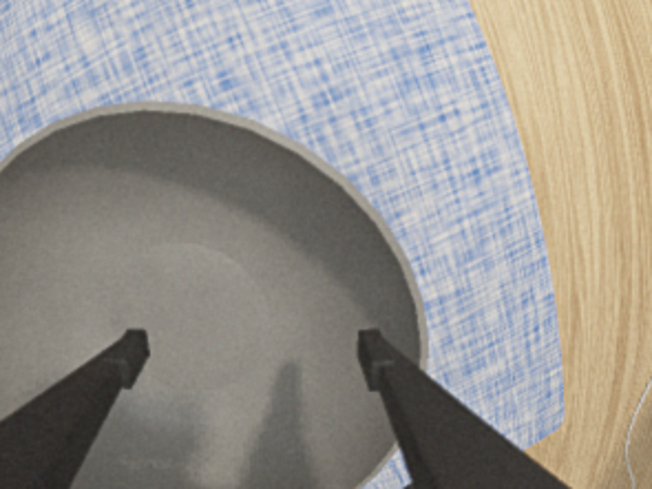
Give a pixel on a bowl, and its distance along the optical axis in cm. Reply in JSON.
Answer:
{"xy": [211, 302], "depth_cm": 18.4}

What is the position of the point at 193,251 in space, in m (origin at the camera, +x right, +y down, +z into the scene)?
(-0.059, 0.004, 0.177)

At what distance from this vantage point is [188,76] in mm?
161

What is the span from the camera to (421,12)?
0.166 m

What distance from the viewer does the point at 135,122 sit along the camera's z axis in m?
0.123

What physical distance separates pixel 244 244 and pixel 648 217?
0.251m

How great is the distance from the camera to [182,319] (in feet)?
0.605

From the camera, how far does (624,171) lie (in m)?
0.202

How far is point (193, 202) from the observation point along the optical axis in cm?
16.6

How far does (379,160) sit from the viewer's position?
0.181 meters

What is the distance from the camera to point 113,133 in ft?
0.416

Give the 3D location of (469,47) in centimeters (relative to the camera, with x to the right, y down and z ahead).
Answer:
(7.1, -9.1, 17.2)

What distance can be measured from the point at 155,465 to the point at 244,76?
198mm
